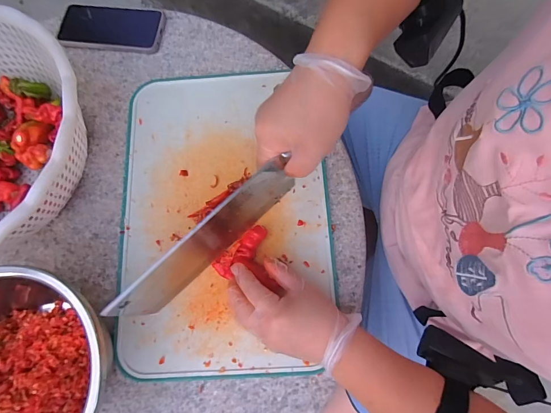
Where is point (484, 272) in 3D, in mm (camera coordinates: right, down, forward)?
(146, 46, 230)

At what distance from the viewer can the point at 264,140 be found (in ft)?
0.92

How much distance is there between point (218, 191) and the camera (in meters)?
0.43

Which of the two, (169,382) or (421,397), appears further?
(169,382)

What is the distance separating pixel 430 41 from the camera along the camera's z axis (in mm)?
291

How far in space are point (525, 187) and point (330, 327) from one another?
0.20 meters

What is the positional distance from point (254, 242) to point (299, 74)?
203 mm

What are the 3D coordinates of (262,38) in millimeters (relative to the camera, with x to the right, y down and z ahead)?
(-45, -552, 1066)

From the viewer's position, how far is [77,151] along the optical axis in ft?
1.30

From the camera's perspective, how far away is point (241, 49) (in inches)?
19.74

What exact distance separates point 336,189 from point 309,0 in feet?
2.61

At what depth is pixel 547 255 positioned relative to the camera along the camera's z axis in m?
0.19

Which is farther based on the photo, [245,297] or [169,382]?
[169,382]

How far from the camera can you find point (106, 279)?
0.41 meters

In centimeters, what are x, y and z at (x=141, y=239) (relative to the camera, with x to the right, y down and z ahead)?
(-17.5, 4.3, 42.1)

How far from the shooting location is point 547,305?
18.5cm

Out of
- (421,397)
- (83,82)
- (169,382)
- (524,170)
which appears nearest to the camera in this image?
(524,170)

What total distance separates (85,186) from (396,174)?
0.43 metres

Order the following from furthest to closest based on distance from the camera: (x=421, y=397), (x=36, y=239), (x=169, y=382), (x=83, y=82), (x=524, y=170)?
1. (x=83, y=82)
2. (x=36, y=239)
3. (x=169, y=382)
4. (x=421, y=397)
5. (x=524, y=170)

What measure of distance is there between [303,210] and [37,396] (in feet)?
1.15

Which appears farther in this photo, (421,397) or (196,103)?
(196,103)

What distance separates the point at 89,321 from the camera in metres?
0.32

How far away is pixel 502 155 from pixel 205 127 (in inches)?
14.16
